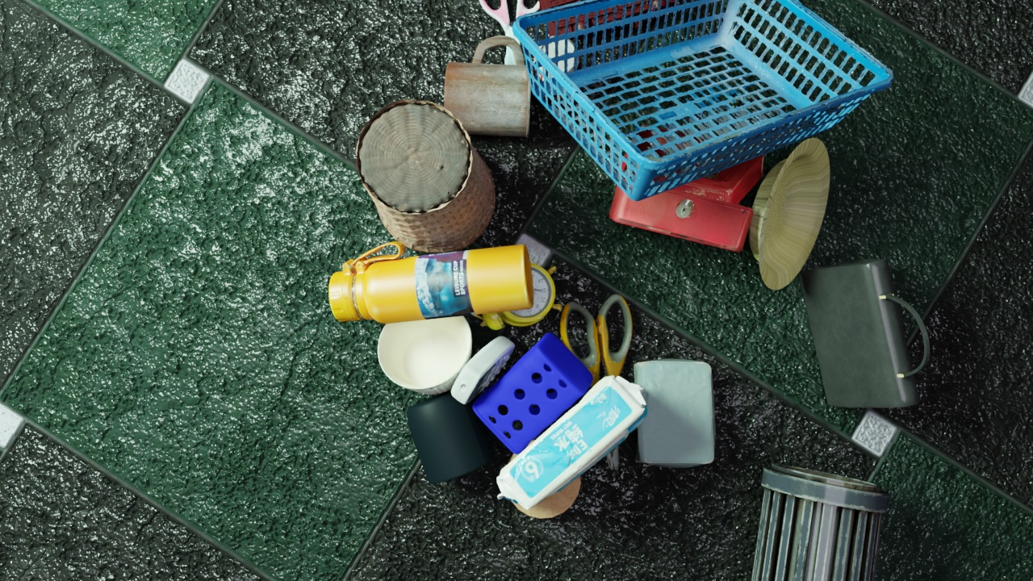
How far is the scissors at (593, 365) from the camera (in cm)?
94.0
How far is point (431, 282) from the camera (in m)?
0.831
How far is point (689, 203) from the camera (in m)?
0.836
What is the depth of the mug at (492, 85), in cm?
92.0
